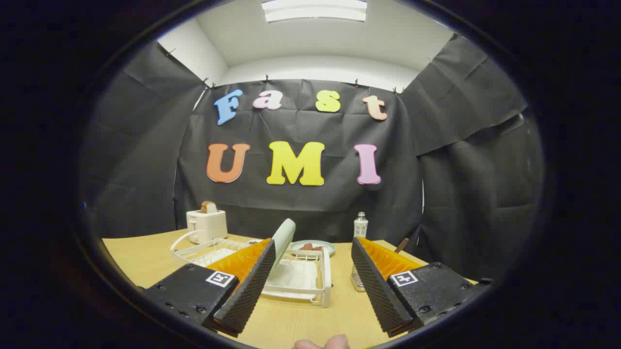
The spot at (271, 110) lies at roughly 100.7 cm from the camera.
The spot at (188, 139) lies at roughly 85.6 cm from the camera.
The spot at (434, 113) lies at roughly 76.4 cm from the camera.
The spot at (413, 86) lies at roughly 92.0 cm from the camera.
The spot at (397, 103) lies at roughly 110.0 cm from the camera.
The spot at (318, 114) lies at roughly 104.8 cm from the camera.
